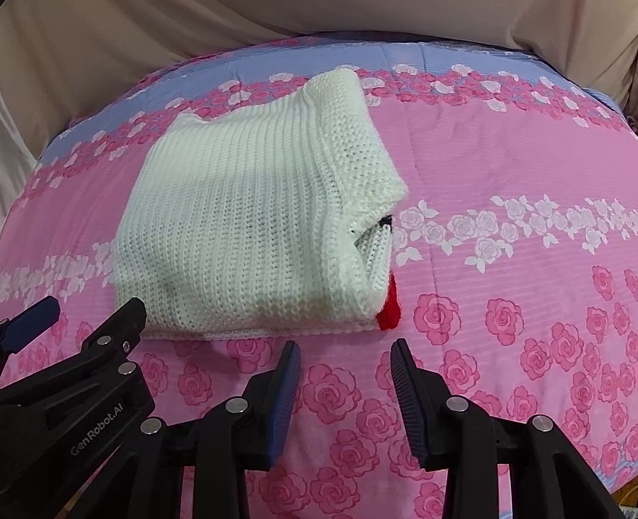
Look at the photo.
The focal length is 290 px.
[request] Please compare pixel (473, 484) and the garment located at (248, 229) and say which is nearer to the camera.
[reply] Pixel (473, 484)
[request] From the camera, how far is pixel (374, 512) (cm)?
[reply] 13.0 centimeters
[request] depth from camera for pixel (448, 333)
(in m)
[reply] 0.185 meters
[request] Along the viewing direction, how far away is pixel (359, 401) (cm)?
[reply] 17.2 centimeters
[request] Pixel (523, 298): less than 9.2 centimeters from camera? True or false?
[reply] False
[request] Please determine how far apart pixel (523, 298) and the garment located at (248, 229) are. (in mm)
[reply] 208 millimeters
